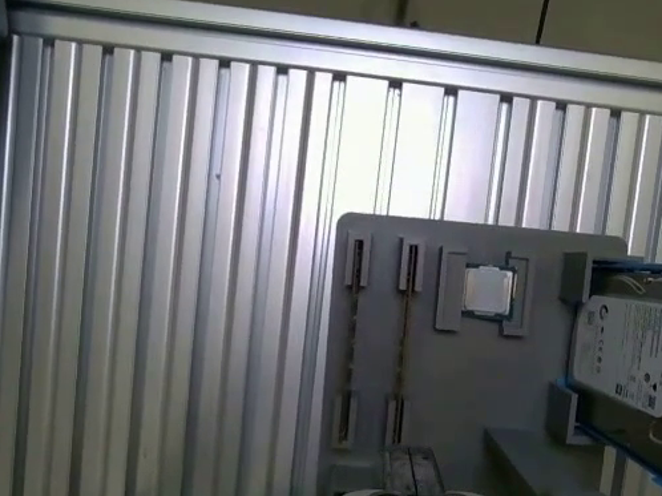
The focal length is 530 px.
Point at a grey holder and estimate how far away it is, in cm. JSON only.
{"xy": [476, 375], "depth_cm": 37.0}
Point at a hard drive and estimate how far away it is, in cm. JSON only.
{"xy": [656, 361], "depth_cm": 27.1}
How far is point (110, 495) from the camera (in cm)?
37.4
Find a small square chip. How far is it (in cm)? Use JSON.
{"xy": [488, 293], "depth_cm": 35.8}
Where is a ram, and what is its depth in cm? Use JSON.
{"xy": [403, 349], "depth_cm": 36.3}
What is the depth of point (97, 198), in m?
0.364
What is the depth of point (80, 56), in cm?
35.5
